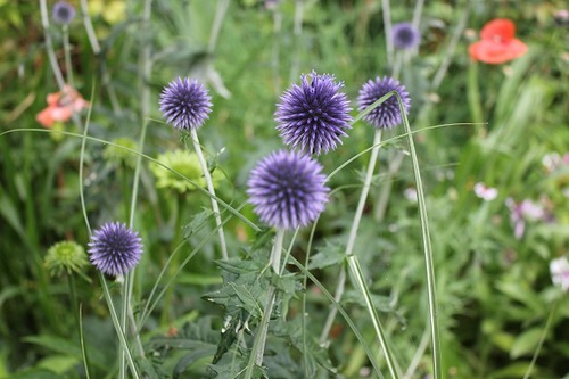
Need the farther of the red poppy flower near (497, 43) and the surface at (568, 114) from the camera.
surface at (568, 114)
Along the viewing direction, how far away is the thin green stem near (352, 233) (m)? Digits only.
0.668
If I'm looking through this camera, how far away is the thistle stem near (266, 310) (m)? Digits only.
0.521
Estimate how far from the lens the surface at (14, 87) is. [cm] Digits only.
122.8
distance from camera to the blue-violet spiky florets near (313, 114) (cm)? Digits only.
54.8
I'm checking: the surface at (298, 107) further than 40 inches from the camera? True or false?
False
